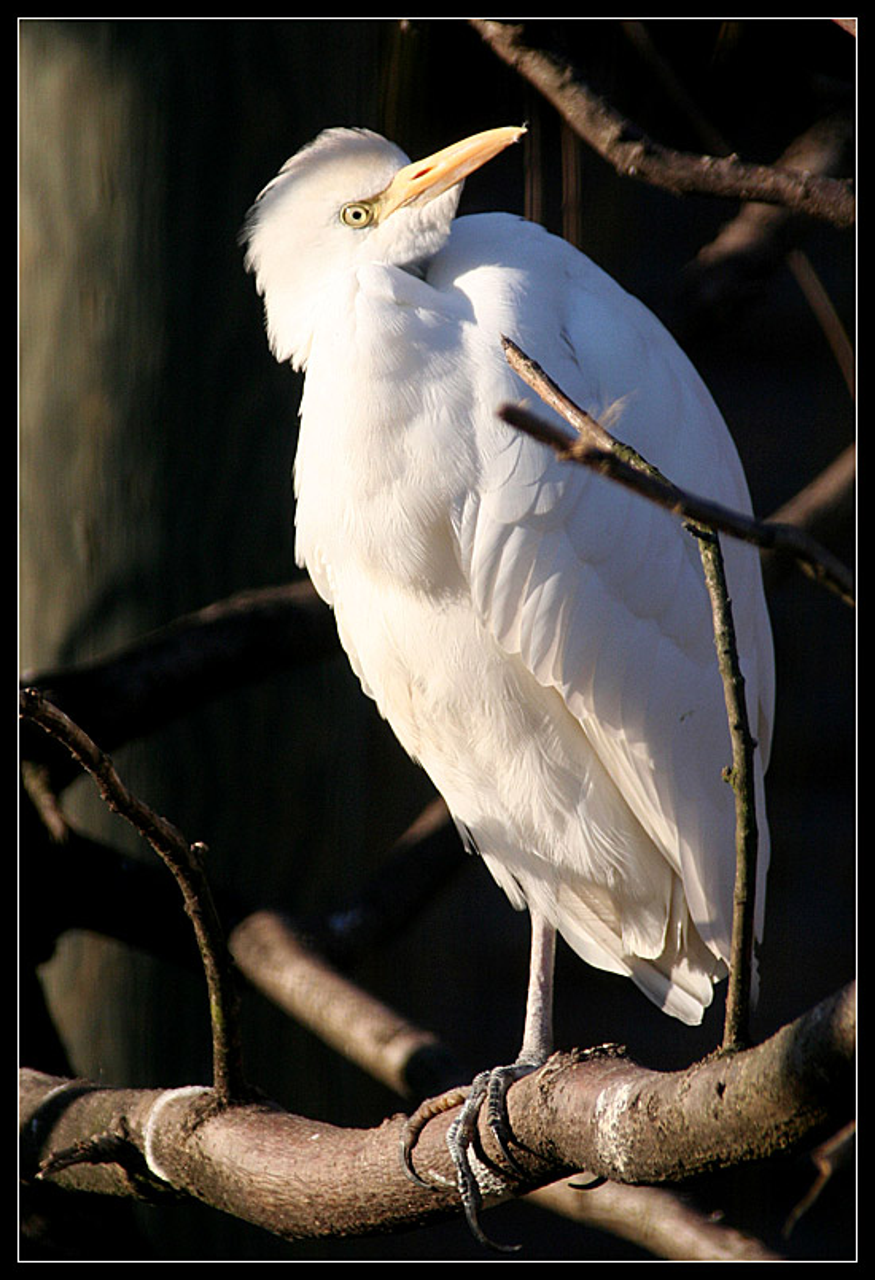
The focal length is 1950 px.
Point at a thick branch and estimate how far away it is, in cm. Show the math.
Position in the image: (371, 1172)
Edges: (27, 1172), (848, 1096)
Size in the image = sqrt((848 - 27)^2 + (1172 - 1096)^2) = 825 px
True size: about 31.8 cm
Depth = focal length * true size / size in the image = 1950 * 31.8 / 825 = 75.2 cm
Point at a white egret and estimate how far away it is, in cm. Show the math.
Position in the image: (516, 558)
Edges: (357, 129), (683, 1020)
Size in the image = sqrt((683 - 357)^2 + (1020 - 129)^2) = 949 px
True size: about 42.0 cm
Depth = focal length * true size / size in the image = 1950 * 42.0 / 949 = 86.3 cm
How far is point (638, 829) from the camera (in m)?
0.893
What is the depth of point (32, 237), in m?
0.944
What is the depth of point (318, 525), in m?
0.872
